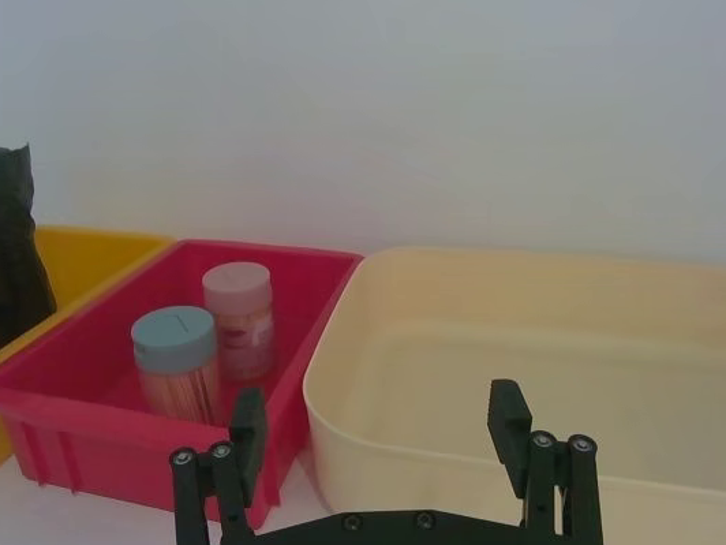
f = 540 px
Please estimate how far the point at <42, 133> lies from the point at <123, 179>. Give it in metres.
0.092
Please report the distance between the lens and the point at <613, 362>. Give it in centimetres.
40.1
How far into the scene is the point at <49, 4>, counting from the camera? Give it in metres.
0.458
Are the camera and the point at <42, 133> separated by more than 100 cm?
no
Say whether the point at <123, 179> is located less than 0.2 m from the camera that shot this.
no
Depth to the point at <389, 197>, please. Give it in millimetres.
466
